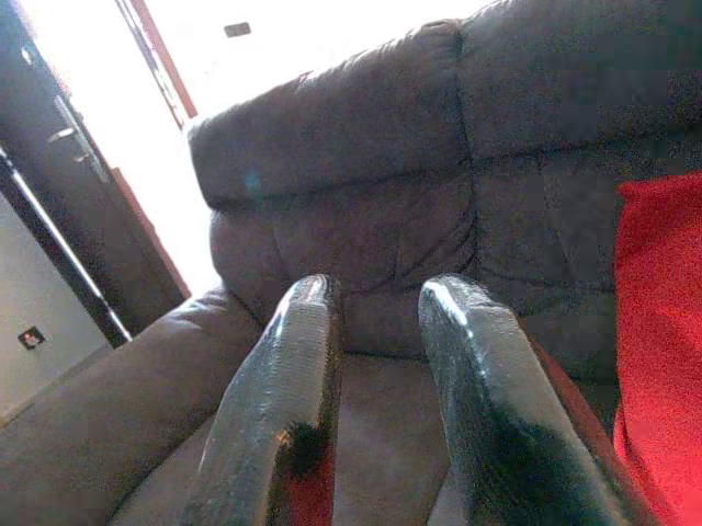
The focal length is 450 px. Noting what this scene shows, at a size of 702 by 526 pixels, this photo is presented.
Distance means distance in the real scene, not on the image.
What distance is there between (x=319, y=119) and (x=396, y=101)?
13.7 centimetres

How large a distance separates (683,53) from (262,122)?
586 millimetres

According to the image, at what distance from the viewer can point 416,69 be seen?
0.595 meters

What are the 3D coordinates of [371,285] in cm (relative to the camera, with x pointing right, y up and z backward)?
(2.7, -4.1, -72.0)

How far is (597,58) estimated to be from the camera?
0.471 meters

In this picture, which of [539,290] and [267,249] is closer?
[539,290]

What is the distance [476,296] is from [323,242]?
0.685 m

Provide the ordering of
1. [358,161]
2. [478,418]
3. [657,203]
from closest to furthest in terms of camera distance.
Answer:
[478,418] → [657,203] → [358,161]

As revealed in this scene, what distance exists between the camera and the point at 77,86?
1.159 meters

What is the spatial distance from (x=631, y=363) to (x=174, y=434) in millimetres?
717

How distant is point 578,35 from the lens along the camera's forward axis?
477 millimetres

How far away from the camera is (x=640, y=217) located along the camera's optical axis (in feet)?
1.534

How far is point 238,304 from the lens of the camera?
2.945 ft

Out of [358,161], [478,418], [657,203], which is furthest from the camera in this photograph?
[358,161]

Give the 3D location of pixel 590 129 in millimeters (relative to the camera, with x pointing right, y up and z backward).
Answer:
(267, 148, -499)

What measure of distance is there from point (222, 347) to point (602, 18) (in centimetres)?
77.1

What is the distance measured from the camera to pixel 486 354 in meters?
0.064

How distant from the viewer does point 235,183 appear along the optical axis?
851 millimetres

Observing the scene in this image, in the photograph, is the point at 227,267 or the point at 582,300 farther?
the point at 227,267

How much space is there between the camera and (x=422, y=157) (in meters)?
0.631

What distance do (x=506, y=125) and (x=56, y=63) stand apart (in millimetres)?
1121

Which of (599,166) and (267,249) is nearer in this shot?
(599,166)

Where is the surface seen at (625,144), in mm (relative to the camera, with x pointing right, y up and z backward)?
(300, 129, -487)
